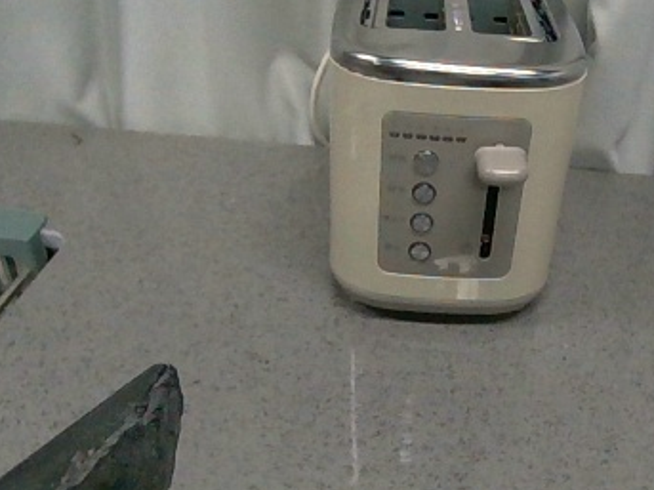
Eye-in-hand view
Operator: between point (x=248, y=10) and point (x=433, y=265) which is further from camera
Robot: point (x=248, y=10)
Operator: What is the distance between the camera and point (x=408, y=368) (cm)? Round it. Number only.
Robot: 47
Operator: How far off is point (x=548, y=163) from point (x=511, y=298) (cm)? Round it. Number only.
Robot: 10
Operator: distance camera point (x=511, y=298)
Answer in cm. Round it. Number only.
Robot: 49
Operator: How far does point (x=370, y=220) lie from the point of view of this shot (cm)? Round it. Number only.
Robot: 47
